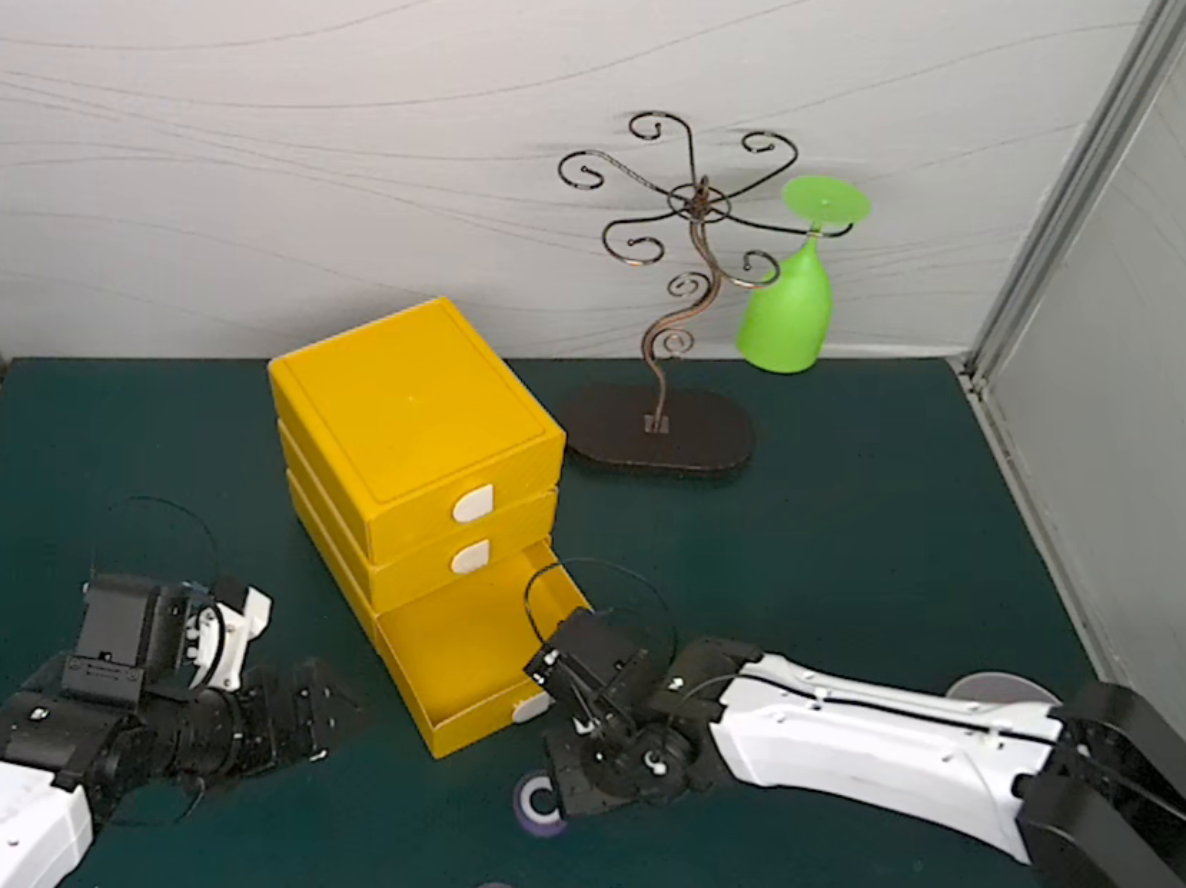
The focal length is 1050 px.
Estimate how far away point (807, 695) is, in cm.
58.1
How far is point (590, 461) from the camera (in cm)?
113.8
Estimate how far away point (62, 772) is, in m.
0.550
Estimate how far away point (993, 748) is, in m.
0.498
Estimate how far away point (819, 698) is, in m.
0.574
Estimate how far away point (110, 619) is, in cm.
63.5
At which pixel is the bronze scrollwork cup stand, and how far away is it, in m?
(657, 426), 1.161 m
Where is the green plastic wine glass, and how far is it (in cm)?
(783, 313), 96.2 cm
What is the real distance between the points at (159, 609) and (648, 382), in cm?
62.9
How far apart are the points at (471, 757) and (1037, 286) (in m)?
0.809
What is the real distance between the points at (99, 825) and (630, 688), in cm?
33.6
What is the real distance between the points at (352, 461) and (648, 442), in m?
0.421
